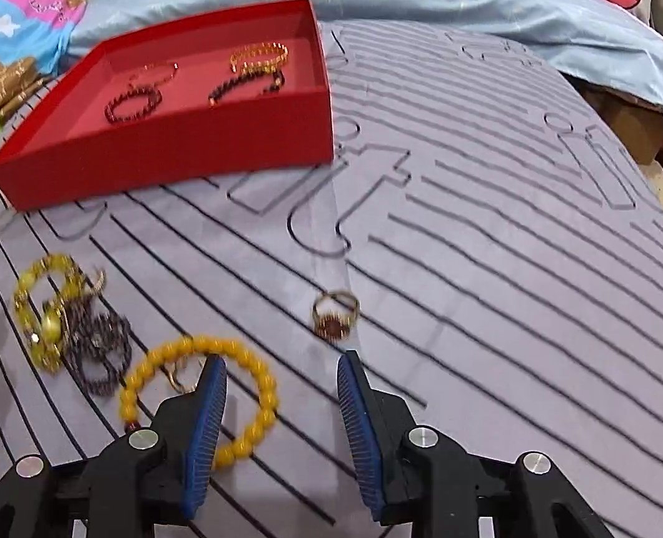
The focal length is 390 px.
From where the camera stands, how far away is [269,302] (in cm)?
17.2

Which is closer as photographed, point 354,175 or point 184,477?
point 184,477

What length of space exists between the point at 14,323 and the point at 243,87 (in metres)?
0.252

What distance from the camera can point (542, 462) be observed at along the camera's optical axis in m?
0.069

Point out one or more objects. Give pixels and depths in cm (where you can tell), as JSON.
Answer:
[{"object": "small ring", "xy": [334, 316]}, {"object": "striped sheet", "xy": [497, 224], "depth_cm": 19.3}, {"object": "yellow bead bracelet", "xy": [253, 368]}]

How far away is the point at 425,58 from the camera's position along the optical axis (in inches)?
12.63

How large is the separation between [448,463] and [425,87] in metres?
0.286

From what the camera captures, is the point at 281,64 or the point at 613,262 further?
the point at 281,64

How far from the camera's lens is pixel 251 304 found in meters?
0.172

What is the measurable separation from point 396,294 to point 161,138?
0.150 meters

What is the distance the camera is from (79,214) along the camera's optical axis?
0.701 feet

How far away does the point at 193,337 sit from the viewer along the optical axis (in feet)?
0.533

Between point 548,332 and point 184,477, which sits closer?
point 184,477

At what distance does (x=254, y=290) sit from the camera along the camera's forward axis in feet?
0.577

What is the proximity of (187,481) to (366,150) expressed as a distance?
21.1cm

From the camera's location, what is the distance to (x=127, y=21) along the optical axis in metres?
0.441

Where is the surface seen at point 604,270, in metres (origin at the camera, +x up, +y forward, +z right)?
(-0.001, 0.172, 0.149)

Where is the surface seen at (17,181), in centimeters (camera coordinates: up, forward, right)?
(6.2, 19.6, -21.3)
